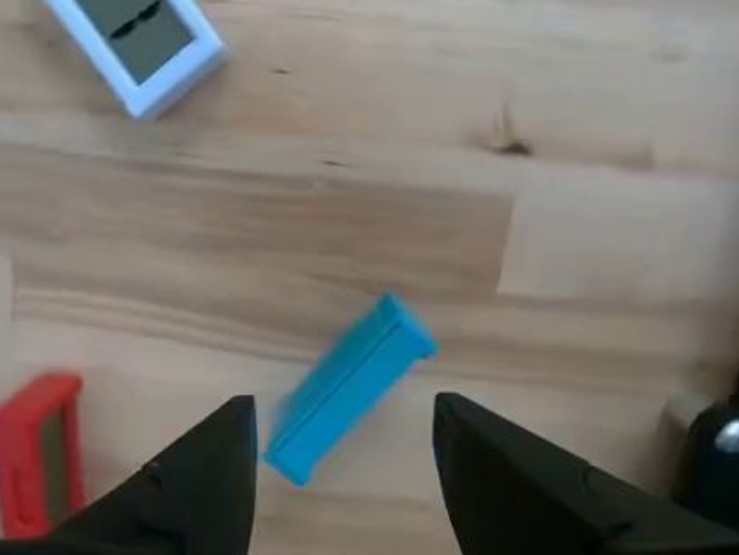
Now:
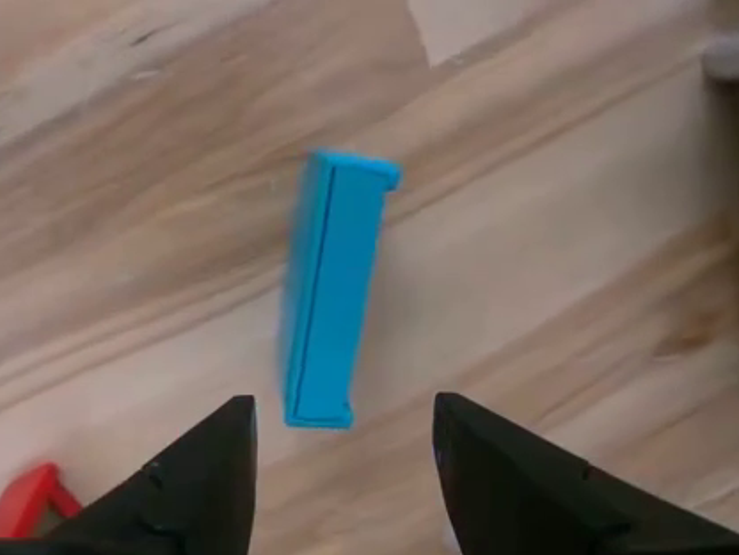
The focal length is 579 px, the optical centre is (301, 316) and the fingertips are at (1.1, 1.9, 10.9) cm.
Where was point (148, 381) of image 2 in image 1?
[182, 368]
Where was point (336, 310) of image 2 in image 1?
[345, 407]
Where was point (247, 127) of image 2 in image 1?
[358, 254]
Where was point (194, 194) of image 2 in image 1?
[298, 272]
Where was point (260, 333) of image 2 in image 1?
[278, 385]
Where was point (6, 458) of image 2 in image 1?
[52, 355]
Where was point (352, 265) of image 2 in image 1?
[372, 388]
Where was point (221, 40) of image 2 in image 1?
[380, 195]
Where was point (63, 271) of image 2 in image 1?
[183, 264]
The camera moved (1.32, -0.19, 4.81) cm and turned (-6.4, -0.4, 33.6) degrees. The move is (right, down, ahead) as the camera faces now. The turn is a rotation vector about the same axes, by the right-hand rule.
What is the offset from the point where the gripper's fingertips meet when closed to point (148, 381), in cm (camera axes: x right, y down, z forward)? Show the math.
In image 1: (182, 368)
Lens distortion: small
With the camera's turn undone = (182, 368) rotated by (6.4, 0.4, -33.6) degrees = (217, 362)
Parallax in x = 217 - 148 = 69 px
Pixels from centre = 217 - 301 = -84 px
Depth = (focal length * move right - pixels from centre * move ahead) / parallax = (579 * 1.32 - (-84) * 4.81) / 69 = (764.28 - (-404.04)) / 69 = 1168.32 / 69 = 16.9 cm
Right of the camera = (x - centre x) * depth / focal length = (148 - 301) * 16.9 / 579 = -4.5 cm
Down from the camera = (y - centre y) * depth / focal length = (381 - 316) * 16.9 / 579 = 1.9 cm
Offset = (right, down, depth) - fingertips = (-4.5, 1.9, 16.9) - (1.1, 1.9, 10.9) = (-5.6, 0.0, 6.0) cm
If I closed now, would that point be between the fingertips? no
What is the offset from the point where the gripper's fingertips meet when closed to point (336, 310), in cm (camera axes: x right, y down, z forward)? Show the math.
In image 1: (345, 407)
Lens distortion: small
With the camera's turn undone = (345, 407) rotated by (6.4, 0.4, -33.6) degrees = (373, 305)
Parallax in x = 373 - 336 = 37 px
Pixels from centre = 373 - 301 = 72 px
Depth = (focal length * move right - pixels from centre * move ahead) / parallax = (579 * 1.32 - 72 * 4.81) / 37 = (764.28 - 346.32) / 37 = 417.96 / 37 = 11.3 cm
Right of the camera = (x - centre x) * depth / focal length = (336 - 301) * 11.3 / 579 = 0.7 cm
Down from the camera = (y - centre y) * depth / focal length = (310 - 316) * 11.3 / 579 = -0.1 cm
Offset = (right, down, depth) - fingertips = (0.7, -0.1, 11.3) - (1.1, 1.9, 10.9) = (-0.4, -2.0, 0.4) cm
If I closed now, would that point be between the fingertips? maybe
